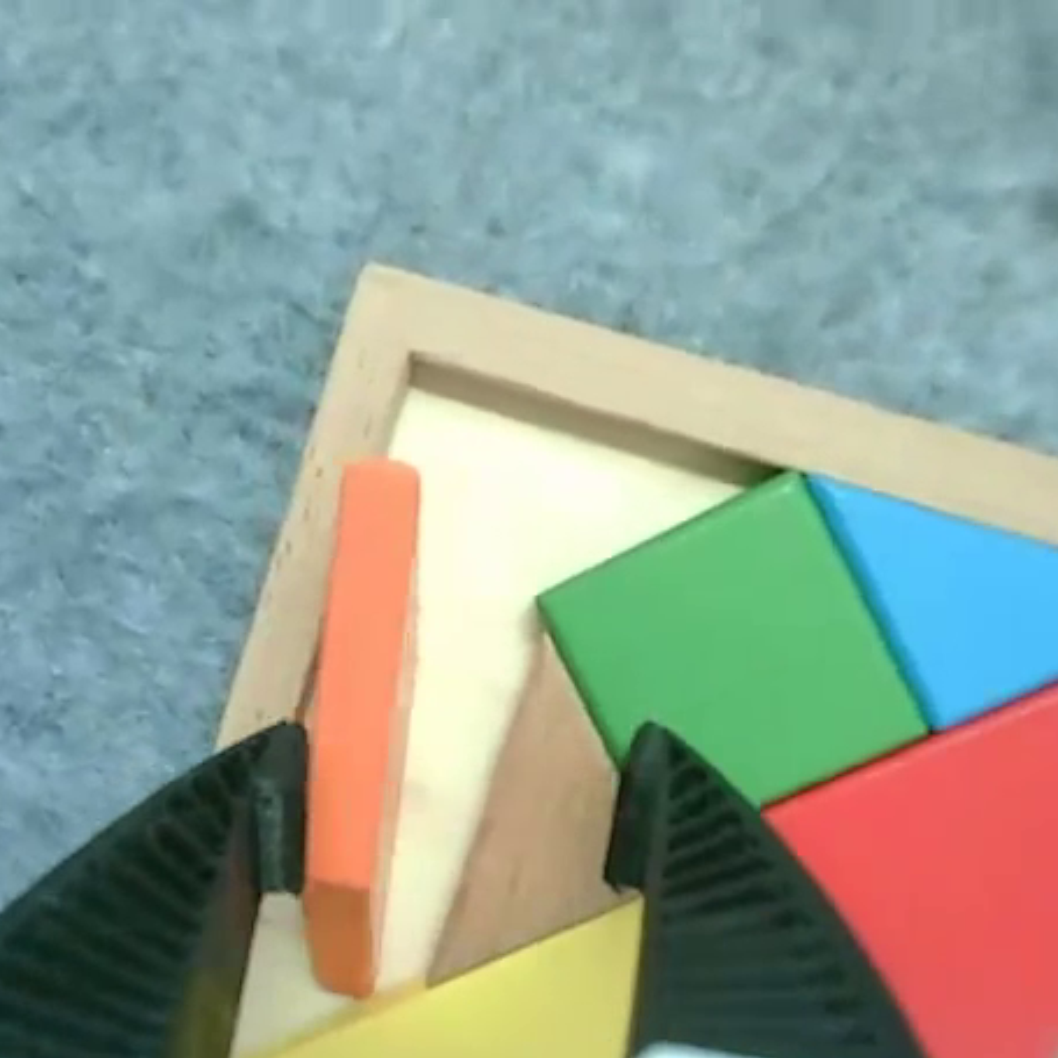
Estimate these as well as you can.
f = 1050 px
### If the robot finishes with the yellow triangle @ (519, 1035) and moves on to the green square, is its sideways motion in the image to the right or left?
Right.

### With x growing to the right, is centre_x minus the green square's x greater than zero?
No.

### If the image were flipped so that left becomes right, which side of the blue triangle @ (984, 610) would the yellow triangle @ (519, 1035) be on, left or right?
Right.

